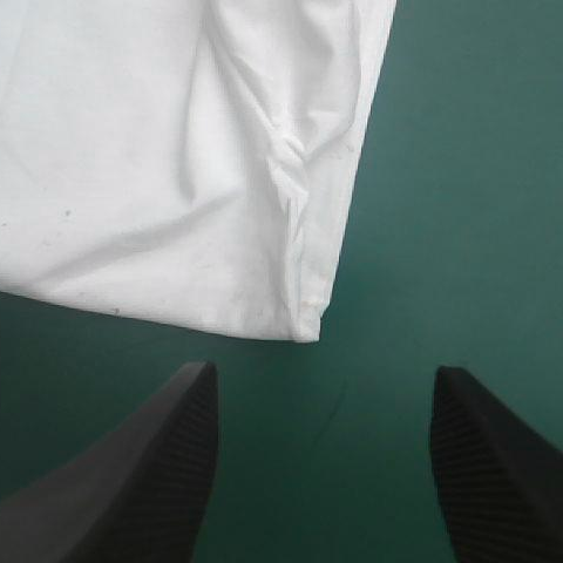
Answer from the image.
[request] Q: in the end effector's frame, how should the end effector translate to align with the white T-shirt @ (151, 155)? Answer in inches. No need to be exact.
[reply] left 3; up 1
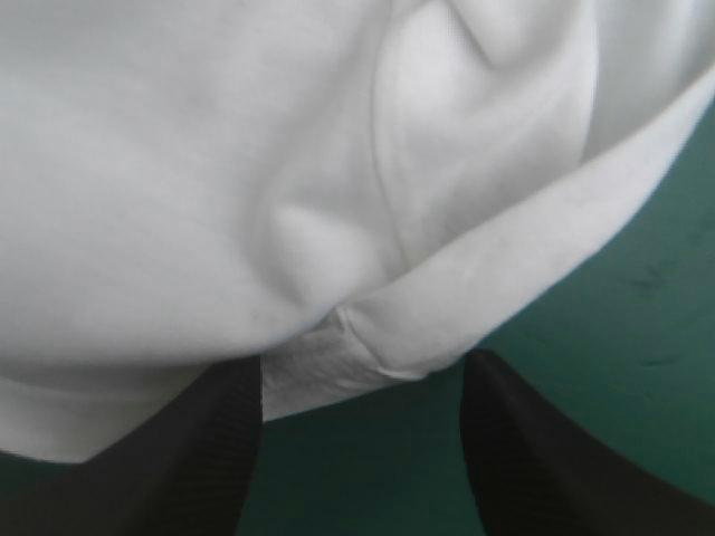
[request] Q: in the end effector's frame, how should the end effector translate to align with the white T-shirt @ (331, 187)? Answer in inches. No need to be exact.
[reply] left 0; up 2
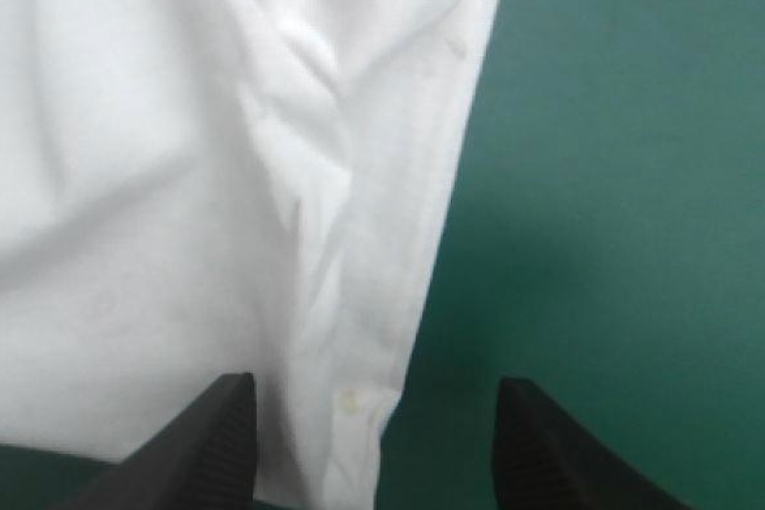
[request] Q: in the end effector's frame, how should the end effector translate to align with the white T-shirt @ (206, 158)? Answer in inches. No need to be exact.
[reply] left 1; up 2
